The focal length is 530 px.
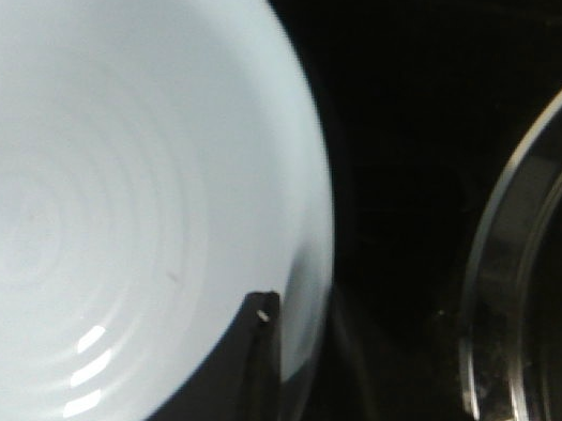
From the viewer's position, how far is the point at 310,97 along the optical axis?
134 millimetres

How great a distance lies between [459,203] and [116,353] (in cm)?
10.0

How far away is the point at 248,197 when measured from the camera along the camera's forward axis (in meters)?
0.137

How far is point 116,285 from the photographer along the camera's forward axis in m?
0.150

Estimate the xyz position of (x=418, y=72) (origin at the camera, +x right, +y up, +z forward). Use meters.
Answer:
(0.035, 0.035, 0.132)

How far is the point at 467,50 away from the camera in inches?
5.10

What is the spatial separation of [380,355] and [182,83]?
0.092m

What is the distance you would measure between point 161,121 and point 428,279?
83 mm

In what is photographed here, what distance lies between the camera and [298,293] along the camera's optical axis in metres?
0.126

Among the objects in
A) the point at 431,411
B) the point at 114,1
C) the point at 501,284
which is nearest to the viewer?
the point at 431,411

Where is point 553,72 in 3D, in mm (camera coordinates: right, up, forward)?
(66, 33, 125)

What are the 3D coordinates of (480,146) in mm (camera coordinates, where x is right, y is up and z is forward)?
(49, 16, 129)

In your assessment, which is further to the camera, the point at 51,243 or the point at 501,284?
the point at 51,243

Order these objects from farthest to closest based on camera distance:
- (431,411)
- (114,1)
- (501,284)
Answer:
(114,1)
(501,284)
(431,411)

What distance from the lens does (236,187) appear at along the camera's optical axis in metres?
0.139

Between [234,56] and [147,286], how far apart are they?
0.219 ft

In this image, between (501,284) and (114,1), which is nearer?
(501,284)

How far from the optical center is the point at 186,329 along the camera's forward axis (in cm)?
14.1

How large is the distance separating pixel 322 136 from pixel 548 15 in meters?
0.061

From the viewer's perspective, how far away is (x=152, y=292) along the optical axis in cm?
14.6

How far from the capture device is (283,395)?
0.116 meters

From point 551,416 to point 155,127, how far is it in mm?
118

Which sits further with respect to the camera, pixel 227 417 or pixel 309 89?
pixel 309 89
